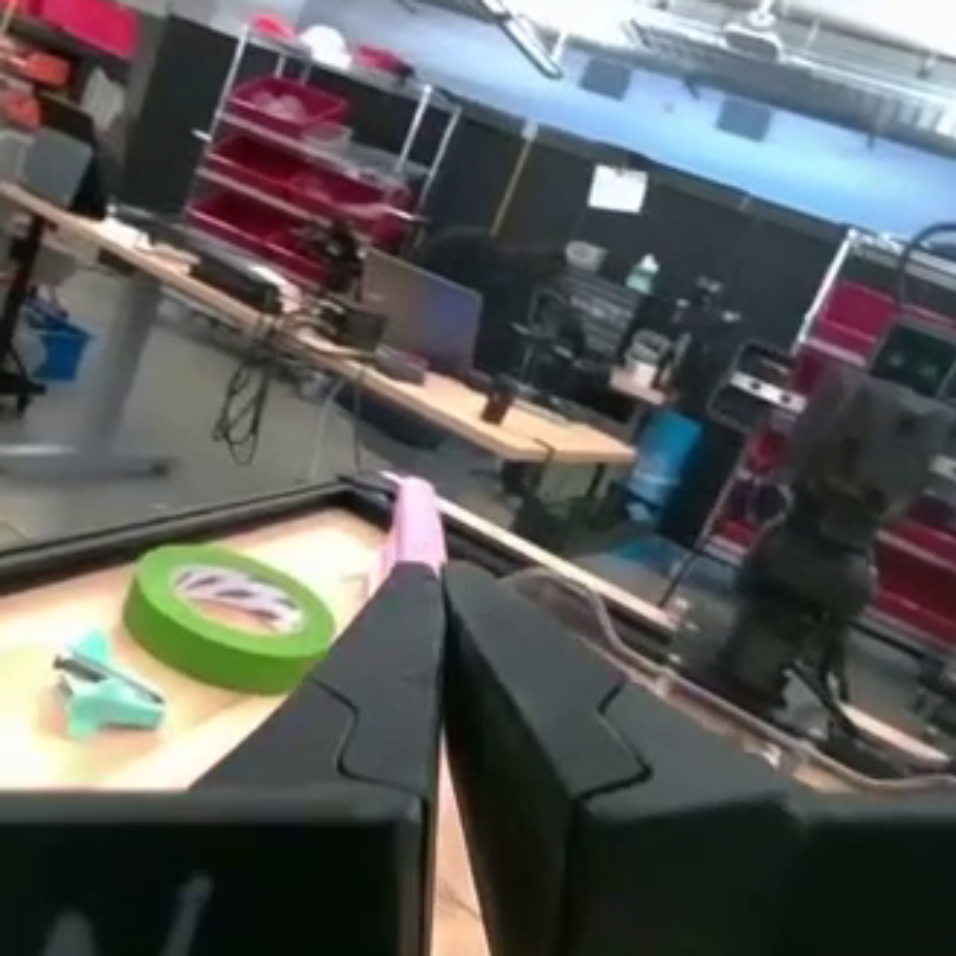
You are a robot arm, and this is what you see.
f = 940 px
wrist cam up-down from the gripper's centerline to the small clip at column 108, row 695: 7.6 inches down.
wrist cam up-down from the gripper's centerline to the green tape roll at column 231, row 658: 8.5 inches down.
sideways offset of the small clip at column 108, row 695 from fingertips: 4.8 inches left.
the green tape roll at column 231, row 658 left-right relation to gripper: Left.
